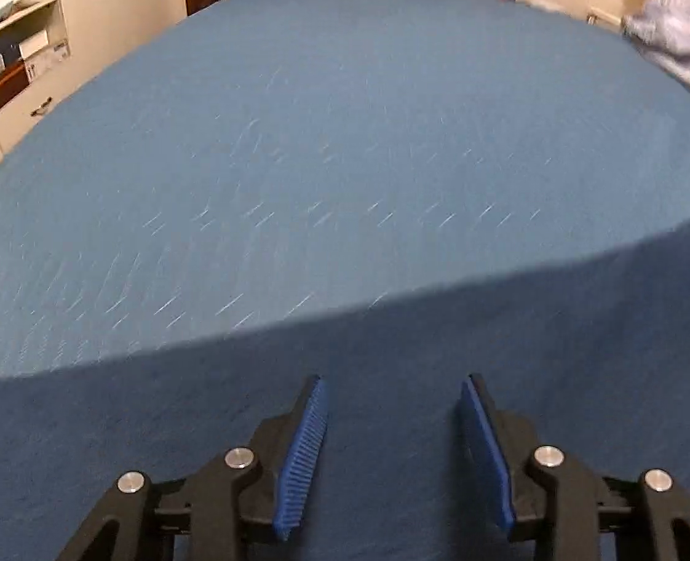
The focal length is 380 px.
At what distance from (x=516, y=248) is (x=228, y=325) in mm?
131

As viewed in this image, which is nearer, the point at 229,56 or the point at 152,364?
the point at 152,364

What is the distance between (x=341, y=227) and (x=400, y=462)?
103mm

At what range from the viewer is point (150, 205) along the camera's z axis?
188mm

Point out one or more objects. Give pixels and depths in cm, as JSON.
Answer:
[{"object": "lighter blue table", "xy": [335, 133], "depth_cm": 23.0}]

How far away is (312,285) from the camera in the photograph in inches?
5.84

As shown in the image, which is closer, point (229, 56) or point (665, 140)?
point (665, 140)

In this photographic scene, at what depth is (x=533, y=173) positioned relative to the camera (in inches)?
8.18

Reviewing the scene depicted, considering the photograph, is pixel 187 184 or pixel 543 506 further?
pixel 187 184

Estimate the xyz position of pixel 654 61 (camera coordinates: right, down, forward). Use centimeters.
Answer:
(82.5, -62.9, 64.1)

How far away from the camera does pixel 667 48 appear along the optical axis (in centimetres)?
67.9

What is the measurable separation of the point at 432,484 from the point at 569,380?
6.5cm

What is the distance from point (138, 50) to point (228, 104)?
43.6 cm

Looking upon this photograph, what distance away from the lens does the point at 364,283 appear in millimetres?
149

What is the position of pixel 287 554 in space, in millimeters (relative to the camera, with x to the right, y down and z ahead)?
(-20, 80, 89)

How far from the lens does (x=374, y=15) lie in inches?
21.13

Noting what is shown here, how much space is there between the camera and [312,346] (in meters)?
0.134

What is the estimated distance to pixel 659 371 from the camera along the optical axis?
0.116m
